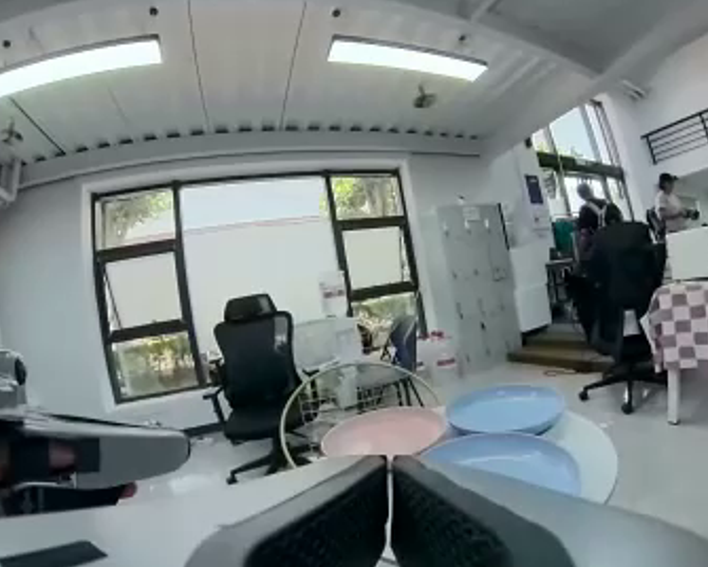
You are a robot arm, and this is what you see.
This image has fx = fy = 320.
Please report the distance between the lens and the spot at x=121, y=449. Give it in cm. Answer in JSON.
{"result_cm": 14.4}
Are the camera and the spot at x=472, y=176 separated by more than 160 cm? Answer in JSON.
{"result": true}
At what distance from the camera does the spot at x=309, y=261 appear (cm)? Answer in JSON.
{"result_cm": 354.1}
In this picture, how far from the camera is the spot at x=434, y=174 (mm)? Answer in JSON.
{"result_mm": 3775}
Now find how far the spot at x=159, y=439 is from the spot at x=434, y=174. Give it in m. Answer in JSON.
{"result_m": 4.037}
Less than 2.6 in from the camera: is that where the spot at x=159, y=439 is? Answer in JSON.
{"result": false}
